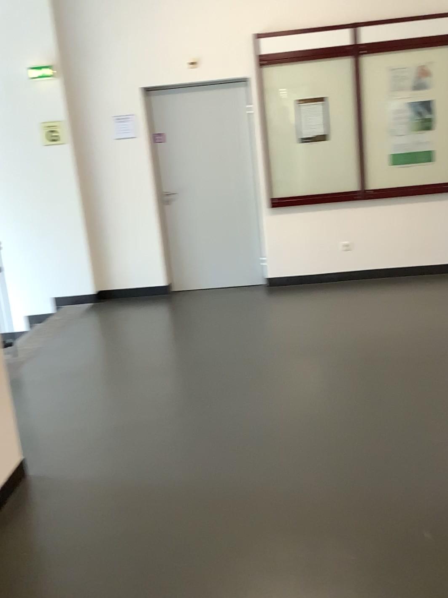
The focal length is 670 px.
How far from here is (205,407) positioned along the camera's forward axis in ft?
13.1

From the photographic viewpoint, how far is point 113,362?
15.9ft

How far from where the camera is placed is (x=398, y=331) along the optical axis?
194 inches

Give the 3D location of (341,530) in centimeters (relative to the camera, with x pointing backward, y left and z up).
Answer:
(-267, -46, -91)

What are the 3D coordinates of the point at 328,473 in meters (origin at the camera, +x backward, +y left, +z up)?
(-3.10, -0.48, -0.80)

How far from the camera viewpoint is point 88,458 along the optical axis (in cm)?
350

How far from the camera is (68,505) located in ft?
10.1

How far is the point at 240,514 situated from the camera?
2.86 meters

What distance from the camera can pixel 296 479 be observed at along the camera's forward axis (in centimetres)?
308

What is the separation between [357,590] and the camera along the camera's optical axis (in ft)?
7.66

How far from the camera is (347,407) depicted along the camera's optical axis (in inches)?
148
